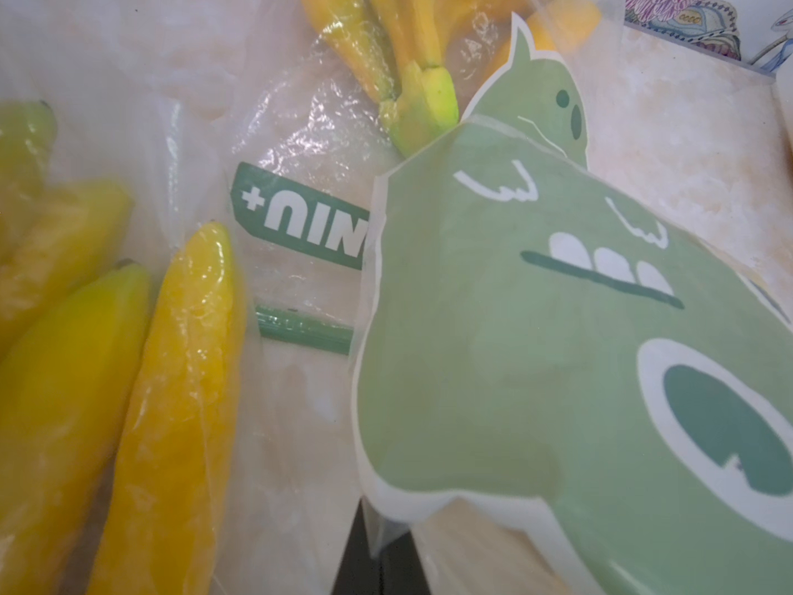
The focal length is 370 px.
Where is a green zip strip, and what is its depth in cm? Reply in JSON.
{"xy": [287, 326], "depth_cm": 16.6}
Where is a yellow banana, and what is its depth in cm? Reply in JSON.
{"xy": [3, 516], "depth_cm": 9.5}
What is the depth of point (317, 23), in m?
0.182
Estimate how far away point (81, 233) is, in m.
0.113
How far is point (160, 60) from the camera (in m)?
0.186
